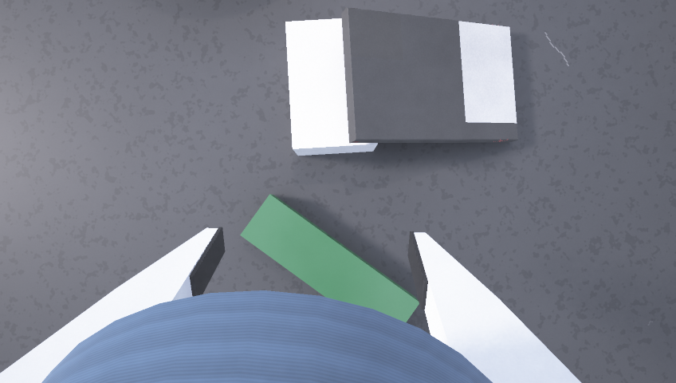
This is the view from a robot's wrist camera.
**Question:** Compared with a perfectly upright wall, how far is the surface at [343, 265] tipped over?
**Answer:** About 90 deg.

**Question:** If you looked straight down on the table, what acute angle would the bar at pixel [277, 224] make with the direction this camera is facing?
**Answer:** About 50 deg.

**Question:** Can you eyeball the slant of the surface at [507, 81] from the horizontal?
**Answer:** About 21 deg.

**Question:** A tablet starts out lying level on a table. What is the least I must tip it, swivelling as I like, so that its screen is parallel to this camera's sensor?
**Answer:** About 2 deg.

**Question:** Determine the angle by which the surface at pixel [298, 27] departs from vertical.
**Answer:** About 90 deg.

